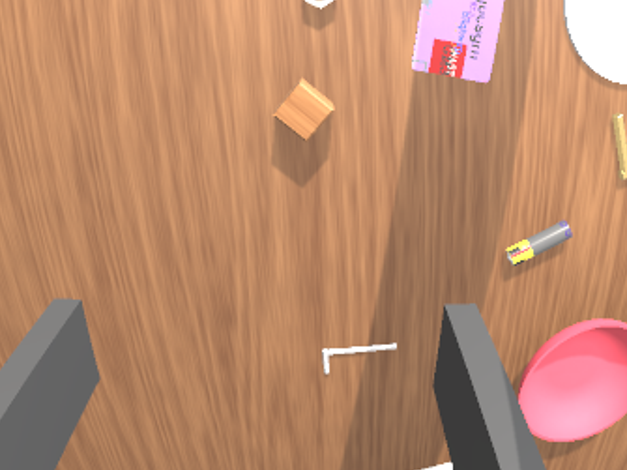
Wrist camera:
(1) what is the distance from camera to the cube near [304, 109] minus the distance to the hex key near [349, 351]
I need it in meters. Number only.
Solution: -0.097
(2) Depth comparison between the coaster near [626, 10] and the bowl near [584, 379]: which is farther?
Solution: bowl
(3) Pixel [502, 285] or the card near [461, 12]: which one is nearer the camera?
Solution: card near [461, 12]
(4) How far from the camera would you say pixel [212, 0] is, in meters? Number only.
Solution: 0.330
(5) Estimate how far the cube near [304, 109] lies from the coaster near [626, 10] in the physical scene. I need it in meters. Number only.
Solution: 0.236
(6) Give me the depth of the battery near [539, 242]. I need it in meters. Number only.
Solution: 0.383
